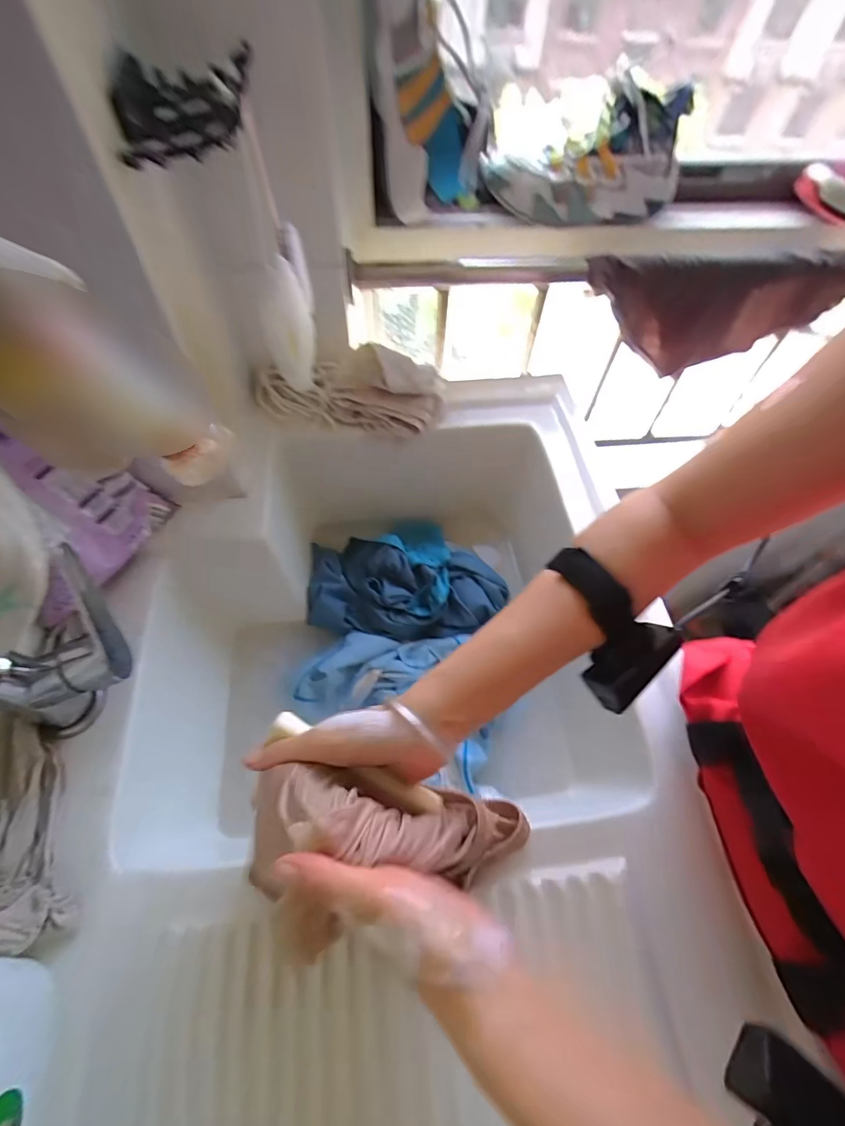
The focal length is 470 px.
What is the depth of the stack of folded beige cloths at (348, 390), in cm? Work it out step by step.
Edge pixels: (256, 374), (444, 400)
Real size ≈ 23.1 cm
Size in pixels = √((444 − 256)² + (400 − 374)²) = 190 px
Depth = focal length × real size / size in pixels = 470 × 23.1 / 190 = 57.1 cm
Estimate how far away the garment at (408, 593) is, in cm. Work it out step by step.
Edge pixels: (309, 578), (509, 599)
Real size ≈ 25.9 cm
Size in pixels = √((509 − 309)² + (599 − 578)²) = 201 px
Depth = focal length × real size / size in pixels = 470 × 25.9 / 201 = 60.6 cm
